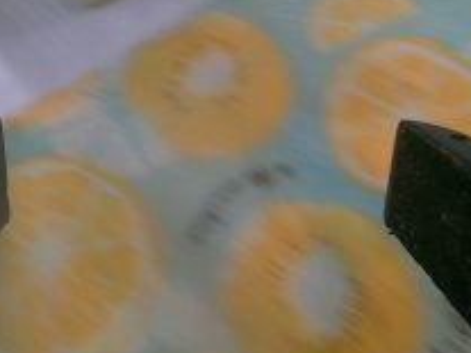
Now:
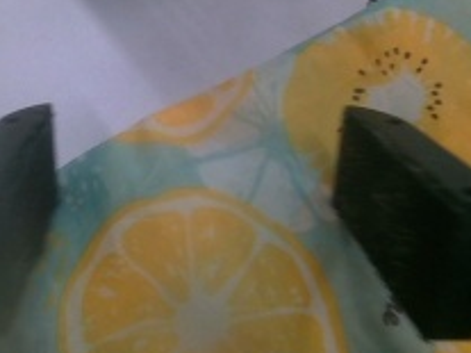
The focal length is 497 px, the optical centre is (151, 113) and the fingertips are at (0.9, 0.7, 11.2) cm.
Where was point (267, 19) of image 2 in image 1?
[121, 34]
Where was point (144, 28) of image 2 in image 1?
[27, 52]
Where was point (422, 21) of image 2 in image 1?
[227, 19]
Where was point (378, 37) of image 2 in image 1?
[194, 34]
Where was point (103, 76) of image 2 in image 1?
out of view
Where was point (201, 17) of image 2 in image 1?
[70, 38]
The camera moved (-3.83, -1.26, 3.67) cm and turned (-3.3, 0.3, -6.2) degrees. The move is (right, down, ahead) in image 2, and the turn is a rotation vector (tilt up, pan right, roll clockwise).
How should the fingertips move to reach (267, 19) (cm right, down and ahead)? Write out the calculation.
In image 1: (121, 34)
Lens distortion: small
With the camera's turn undone = (121, 34) rotated by (3.3, -0.3, 6.2) degrees = (128, 1)
Disparity in x = 128 − 267 = -139 px
Pixels from centre = 128 − 151 = -23 px
Depth = (focal length × move right − pixels from centre × move ahead) / disparity = (497 × (-3.83) − (-23) × 3.67) / (-139) = (-1903.51 − (-84.41)) / (-139) = -1819.1 / (-139) = 13.1 cm
Right of the camera = (x − centre x) × depth / focal length = (267 − 151) × 13.1 / 497 = 3.1 cm
Down from the camera = (y − centre y) × depth / focal length = (19 − 113) × 13.1 / 497 = -2.5 cm
From the fingertips = (right, down, depth) − fingertips = (3.1, -2.5, 13.1) − (0.9, 0.7, 11.2) = (2.2, -3.2, 1.9) cm
Between the fingers? no
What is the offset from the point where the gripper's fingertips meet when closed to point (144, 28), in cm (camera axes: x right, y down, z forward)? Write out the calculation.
In image 1: (27, 52)
Lens distortion: small
With the camera's turn undone = (27, 52) rotated by (3.3, -0.3, 6.2) degrees = (32, 9)
Disparity in x = 32 − 144 = -112 px
Pixels from centre = 32 − 151 = -119 px
Depth = (focal length × move right − pixels from centre × move ahead) / disparity = (497 × (-3.83) − (-119) × 3.67) / (-112) = (-1903.51 − (-436.73)) / (-112) = -1466.78 / (-112) = 13.1 cm
Right of the camera = (x − centre x) × depth / focal length = (144 − 151) × 13.1 / 497 = -0.2 cm
Down from the camera = (y − centre y) × depth / focal length = (28 − 113) × 13.1 / 497 = -2.2 cm
From the fingertips = (right, down, depth) − fingertips = (-0.2, -2.2, 13.1) − (0.9, 0.7, 11.2) = (-1.1, -2.9, 1.9) cm
Between the fingers? no
